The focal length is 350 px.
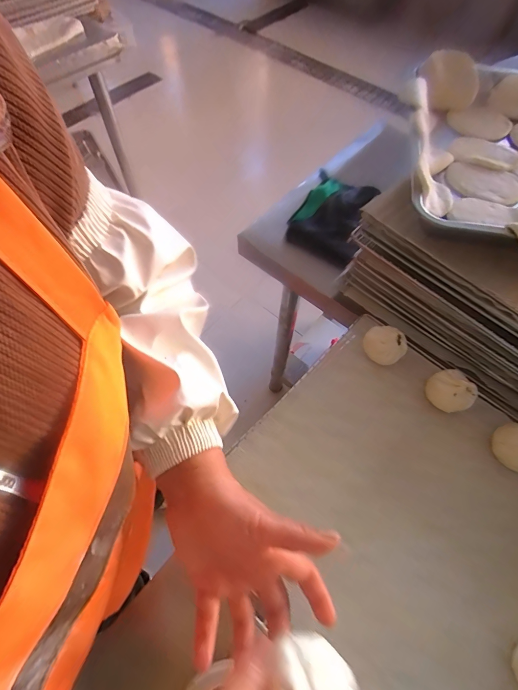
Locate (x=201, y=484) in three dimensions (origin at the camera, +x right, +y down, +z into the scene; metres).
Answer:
(-0.041, 0.100, 0.253)

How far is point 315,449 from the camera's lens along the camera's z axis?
45.7 centimetres

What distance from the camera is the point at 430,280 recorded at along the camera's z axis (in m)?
0.470

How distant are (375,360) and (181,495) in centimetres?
33.9

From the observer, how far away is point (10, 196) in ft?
0.517

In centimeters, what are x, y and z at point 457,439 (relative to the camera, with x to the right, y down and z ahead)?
(25.3, 12.1, 45.0)

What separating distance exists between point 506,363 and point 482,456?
0.409ft

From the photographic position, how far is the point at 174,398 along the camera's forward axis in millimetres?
252

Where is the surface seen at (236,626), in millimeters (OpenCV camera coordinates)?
(-16, 204, 257)

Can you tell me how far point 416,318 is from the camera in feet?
1.725

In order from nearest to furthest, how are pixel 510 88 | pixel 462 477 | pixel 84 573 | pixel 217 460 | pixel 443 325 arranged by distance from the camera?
1. pixel 84 573
2. pixel 217 460
3. pixel 462 477
4. pixel 443 325
5. pixel 510 88

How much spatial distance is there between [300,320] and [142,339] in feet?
3.760

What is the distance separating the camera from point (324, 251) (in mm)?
616

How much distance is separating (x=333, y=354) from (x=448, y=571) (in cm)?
28.6

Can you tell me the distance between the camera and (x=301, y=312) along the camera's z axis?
1.368 metres

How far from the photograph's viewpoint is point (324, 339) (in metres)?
1.344

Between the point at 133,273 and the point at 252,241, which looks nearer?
the point at 133,273

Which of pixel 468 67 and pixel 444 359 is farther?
pixel 468 67

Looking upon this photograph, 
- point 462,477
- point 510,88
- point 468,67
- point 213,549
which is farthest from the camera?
point 468,67

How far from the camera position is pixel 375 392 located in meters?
0.490

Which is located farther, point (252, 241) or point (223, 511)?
point (252, 241)

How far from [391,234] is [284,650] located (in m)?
0.460

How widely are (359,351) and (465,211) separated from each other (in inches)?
9.19
